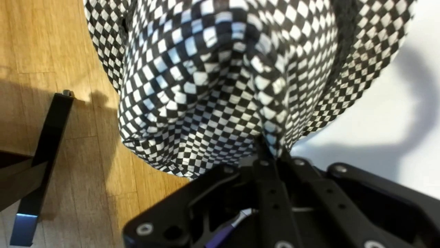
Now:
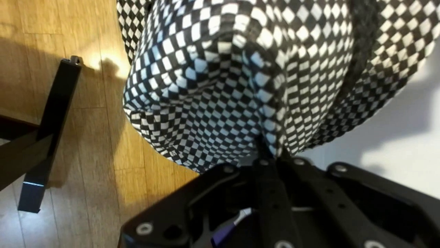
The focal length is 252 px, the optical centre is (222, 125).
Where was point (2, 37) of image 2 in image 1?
out of view
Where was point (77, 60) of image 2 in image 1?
[69, 93]
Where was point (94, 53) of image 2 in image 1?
[84, 87]
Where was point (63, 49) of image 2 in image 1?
[56, 85]
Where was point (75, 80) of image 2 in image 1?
[67, 111]
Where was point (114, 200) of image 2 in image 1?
[108, 229]
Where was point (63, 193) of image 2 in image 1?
[55, 225]
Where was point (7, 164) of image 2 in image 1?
[8, 184]
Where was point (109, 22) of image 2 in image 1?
[98, 58]
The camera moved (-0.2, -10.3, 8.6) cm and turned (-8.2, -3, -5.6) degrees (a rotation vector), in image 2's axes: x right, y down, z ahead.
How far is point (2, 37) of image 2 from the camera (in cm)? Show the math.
Same point in image 1: out of view, so can't triangulate
Depth ≈ 103.2 cm
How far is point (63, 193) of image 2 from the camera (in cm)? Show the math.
Same point in image 1: (55, 225)
Lens distortion: small
With the camera's turn undone = (55, 225) rotated by (8.2, 3, 5.6) degrees = (73, 168)
Disparity in y = 168 − 193 = -25 px
Pixels from centre = 168 − 125 = 43 px
Depth = (focal length × move down − pixels from centre × move ahead) ÷ disparity = (252 × (-10.3) − 43 × 8.6) ÷ (-25) = (-2595.6 − 369.8) ÷ (-25) = -2965.4 ÷ (-25) = 118.6 cm
